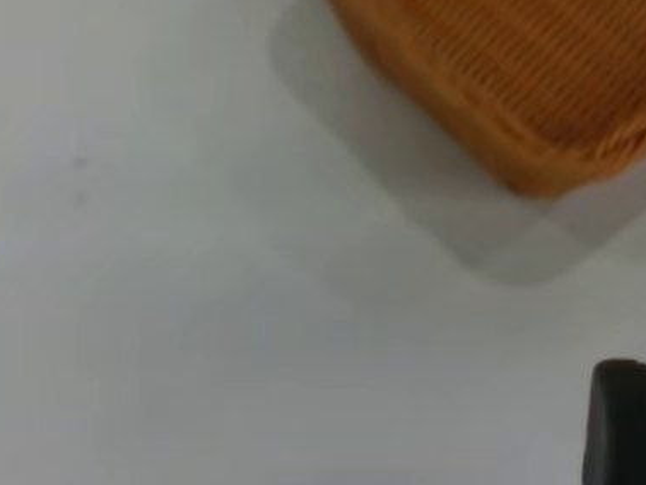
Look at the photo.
Quick one: depth of the spot at (399, 212)? That's 487 mm.
What's the distance from my viewpoint to the spot at (462, 183)? Looks like 493 mm.
Based on this photo, what's the distance between the spot at (462, 183) and the spot at (399, 212)? Approximately 34 mm.
Which sits further from the lens, the spot at (86, 69) or the spot at (91, 397)? Probably the spot at (86, 69).
Estimate the distance that separates the spot at (86, 69) and the spot at (55, 38). That's roughly 26 mm.
Estimate how far from the lens the spot at (55, 38) is. Looks like 538 mm.
What's the distance to the spot at (426, 480) from the camera position? It's roughly 431 mm from the lens.
Please report the distance between the lens and the spot at (305, 438). Maybe 442 mm.
